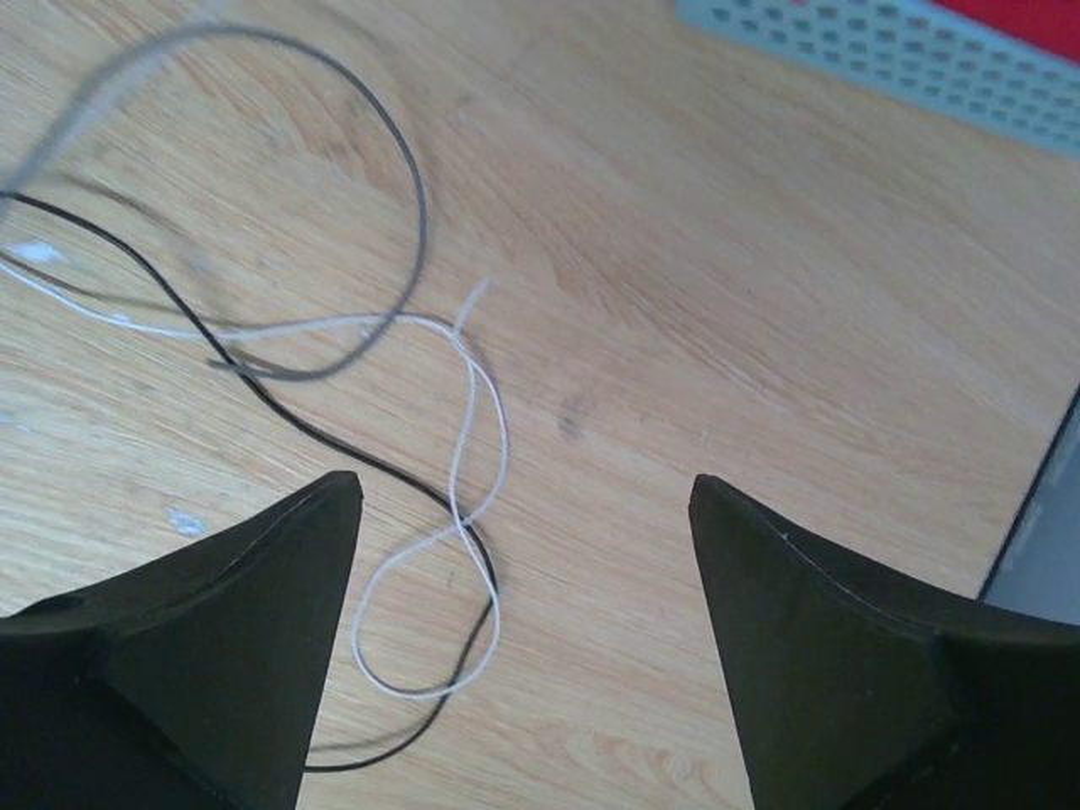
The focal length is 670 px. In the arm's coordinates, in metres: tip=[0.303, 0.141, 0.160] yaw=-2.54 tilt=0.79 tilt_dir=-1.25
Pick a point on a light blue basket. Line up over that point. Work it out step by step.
Light blue basket: at (908, 49)
Where the gripper would land: (441, 407)
Offset right in the picture ~ 0.192 m
Offset up in the picture ~ 0.149 m
Picture right, in the arm's axes = (cos(yaw), sin(yaw)) = (cos(-2.54), sin(-2.54)) = (-0.824, -0.566)
Picture up, in the arm's axes = (-sin(yaw), cos(yaw)) = (0.566, -0.824)
Move = offset right * picture right + offset up * picture up = 0.192 * (-0.824, -0.566) + 0.149 * (0.566, -0.824) = (-0.074, -0.231) m
Target = tip + move = (0.303, 0.141) + (-0.074, -0.231) = (0.229, -0.090) m
Distance to move = sqrt((-0.074)**2 + (-0.231)**2) = 0.243 m
Lined up already (within 0.02 m)? 0.243 >= 0.02, so no
